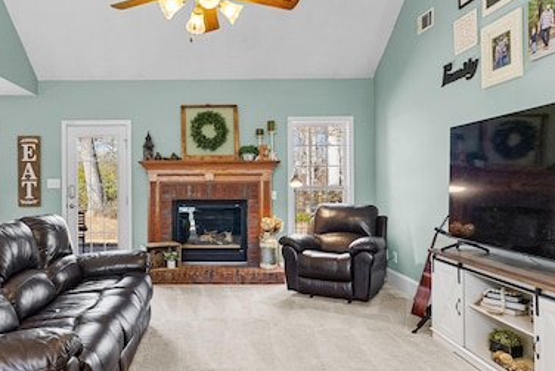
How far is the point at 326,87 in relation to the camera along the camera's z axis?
6.52 metres

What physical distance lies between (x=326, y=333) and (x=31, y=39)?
4.89 metres

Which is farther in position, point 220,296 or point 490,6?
point 220,296

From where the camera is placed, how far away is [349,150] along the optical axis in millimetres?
6580

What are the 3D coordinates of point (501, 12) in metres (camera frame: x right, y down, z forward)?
(1.71, -1.35, 3.80)

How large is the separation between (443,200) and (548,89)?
1556 mm

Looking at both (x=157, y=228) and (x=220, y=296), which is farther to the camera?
(x=157, y=228)

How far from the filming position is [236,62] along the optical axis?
6.05m

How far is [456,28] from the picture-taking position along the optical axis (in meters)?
4.40

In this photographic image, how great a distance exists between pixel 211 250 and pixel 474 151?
3.68 meters

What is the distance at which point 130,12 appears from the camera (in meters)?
5.17

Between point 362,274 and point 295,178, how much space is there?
6.20ft

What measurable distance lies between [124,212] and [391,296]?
11.8 ft

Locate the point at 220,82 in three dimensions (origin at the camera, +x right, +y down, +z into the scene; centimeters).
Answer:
(-83, -146, 629)

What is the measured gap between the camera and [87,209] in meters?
6.05

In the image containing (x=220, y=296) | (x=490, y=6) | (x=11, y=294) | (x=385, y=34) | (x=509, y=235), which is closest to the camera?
(x=11, y=294)

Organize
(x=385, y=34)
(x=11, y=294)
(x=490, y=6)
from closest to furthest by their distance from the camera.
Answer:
(x=11, y=294) → (x=490, y=6) → (x=385, y=34)

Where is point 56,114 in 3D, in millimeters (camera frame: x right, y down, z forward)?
(-3128, -1003, 5939)

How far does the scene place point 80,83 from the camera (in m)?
5.99

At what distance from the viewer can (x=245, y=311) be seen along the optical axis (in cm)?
441

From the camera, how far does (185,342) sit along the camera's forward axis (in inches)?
136

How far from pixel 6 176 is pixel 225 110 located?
10.6 ft

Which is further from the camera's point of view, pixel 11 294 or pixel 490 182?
pixel 490 182
